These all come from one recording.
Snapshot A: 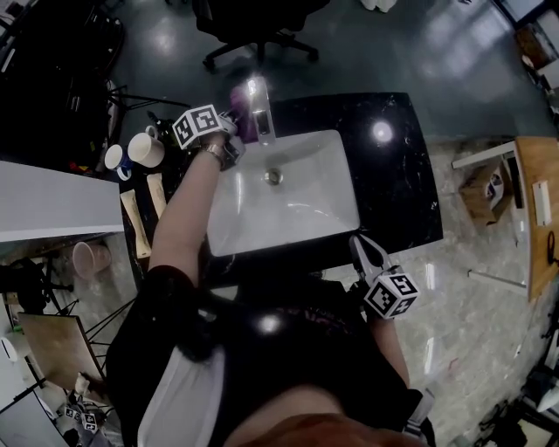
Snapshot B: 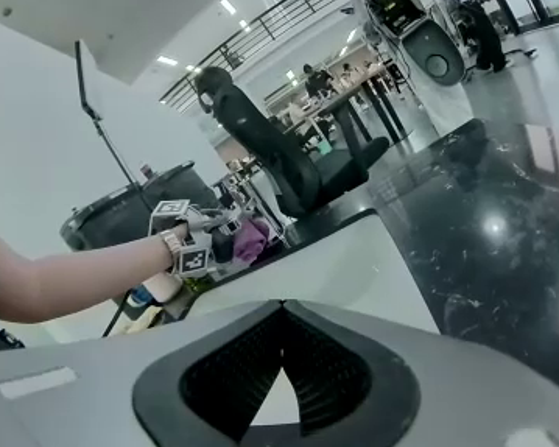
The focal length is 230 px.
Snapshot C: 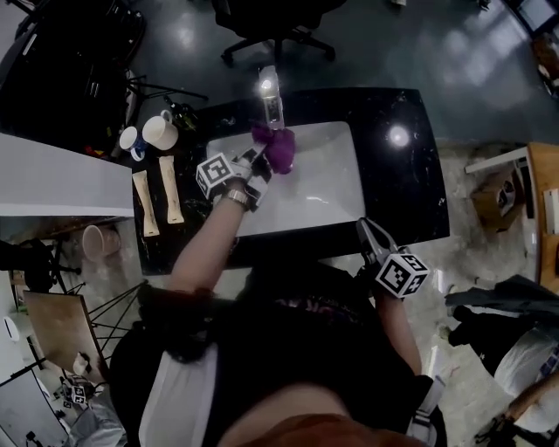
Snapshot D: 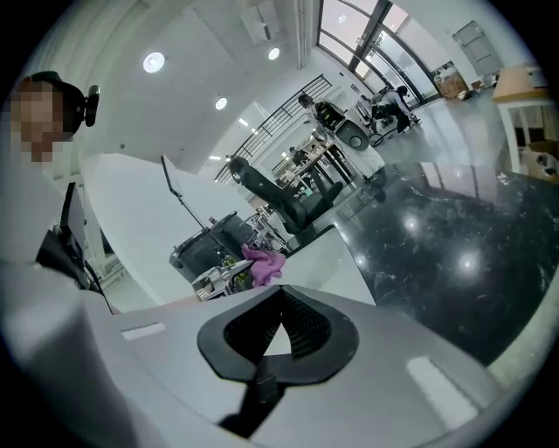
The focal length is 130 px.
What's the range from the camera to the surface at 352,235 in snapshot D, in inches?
It's 10.7 inches away.
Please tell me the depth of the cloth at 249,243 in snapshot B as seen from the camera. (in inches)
The camera is 19.2 inches from the cloth at 249,243 in snapshot B.
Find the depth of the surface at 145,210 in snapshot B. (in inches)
Approximately 54.6 inches.
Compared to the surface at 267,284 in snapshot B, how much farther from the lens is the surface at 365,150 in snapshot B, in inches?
21.9 inches.
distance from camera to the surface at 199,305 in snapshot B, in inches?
Looks like 19.9 inches.
